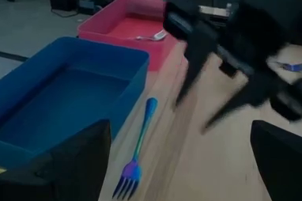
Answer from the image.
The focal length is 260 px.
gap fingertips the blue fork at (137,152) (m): 0.263
